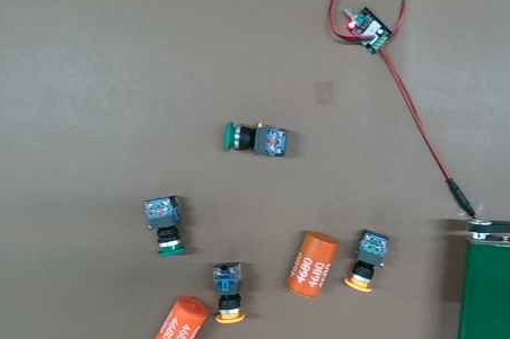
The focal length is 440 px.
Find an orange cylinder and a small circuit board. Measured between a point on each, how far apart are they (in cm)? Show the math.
Orange cylinder: pixel (319, 248), depth ~ 56.4 cm
Small circuit board: pixel (365, 23), depth ~ 54.5 cm
Gap across the image ~ 28.9 cm
Depth gap = 56.4 - 54.5 = 1.9 cm
Distance = sqrt(gap across the image**2 + depth gap**2) = sqrt(28.9**2 + 1.9**2) = 29.0 cm
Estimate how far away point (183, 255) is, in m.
0.61
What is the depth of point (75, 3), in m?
0.56
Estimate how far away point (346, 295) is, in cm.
61.6
